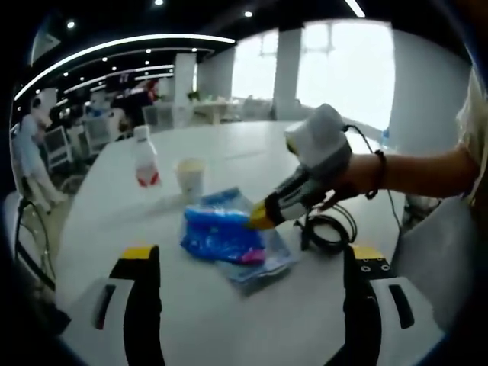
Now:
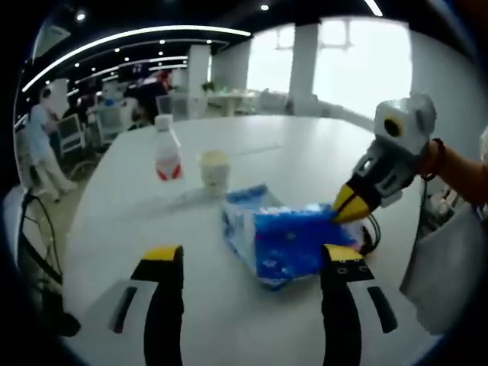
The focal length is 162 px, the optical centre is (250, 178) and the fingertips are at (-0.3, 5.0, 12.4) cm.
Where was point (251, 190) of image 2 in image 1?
[224, 193]
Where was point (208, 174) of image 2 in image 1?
[185, 180]
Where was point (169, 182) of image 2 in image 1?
[148, 188]
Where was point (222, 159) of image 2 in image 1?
[196, 166]
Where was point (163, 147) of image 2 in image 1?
[142, 156]
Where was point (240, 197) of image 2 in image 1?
[213, 200]
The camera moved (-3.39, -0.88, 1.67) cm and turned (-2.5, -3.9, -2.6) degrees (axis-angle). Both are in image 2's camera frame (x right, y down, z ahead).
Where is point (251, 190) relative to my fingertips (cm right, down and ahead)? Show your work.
Match in image 1: (224, 193)
Lens distortion: small
With the camera's turn undone = (224, 193) rotated by (2.5, 3.9, 2.6) degrees = (235, 185)
Parallax in x = 235 - 251 = -16 px
Pixels from centre = 235 - 250 = -15 px
Depth = (focal length · move right - pixels from centre · move ahead) / parallax = (162 · (-3.39) - (-15) · 1.67) / (-16) = (-549.18 - (-25.05)) / (-16) = -524.13 / (-16) = 32.8 cm
Right of the camera ≈ 0.1 cm
Down from the camera ≈ 2.3 cm
Offset = (right, down, depth) - fingertips = (0.1, 2.3, 32.8) - (-0.3, 5.0, 12.4) = (0.4, -2.7, 20.4) cm
If I closed now, would that point be between the fingertips? no
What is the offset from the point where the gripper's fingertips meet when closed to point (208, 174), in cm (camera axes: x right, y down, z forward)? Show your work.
Match in image 1: (185, 180)
Lens distortion: too large to triangulate
Depth ≈ 29.7 cm
Right of the camera ≈ -7.9 cm
Down from the camera ≈ -0.8 cm
Offset = (right, down, depth) - fingertips = (-7.9, -0.8, 29.7) - (-0.3, 5.0, 12.4) = (-7.6, -5.8, 17.3) cm
If I closed now, would that point be between the fingertips? no
